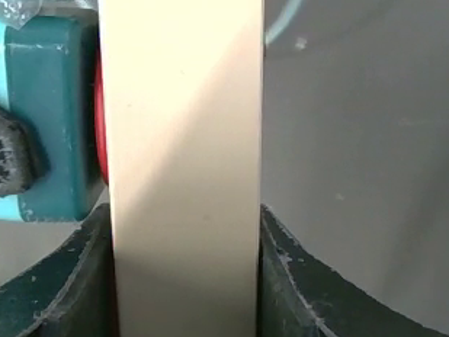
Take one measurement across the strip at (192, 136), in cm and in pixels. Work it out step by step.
Actual size ≈ 2.7 cm
Endpoints: (108, 136), (260, 136)
Size in the image = 260 - 108 = 152 px
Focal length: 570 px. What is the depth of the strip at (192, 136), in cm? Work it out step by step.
Distance = focal length · actual size / size in the image = 570 · 2.7 / 152 = 10.1 cm
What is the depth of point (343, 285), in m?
0.096
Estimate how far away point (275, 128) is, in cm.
27.8
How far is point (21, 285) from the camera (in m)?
0.093
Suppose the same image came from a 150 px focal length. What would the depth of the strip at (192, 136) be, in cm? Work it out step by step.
Distance = focal length · actual size / size in the image = 150 · 2.7 / 152 = 2.7 cm
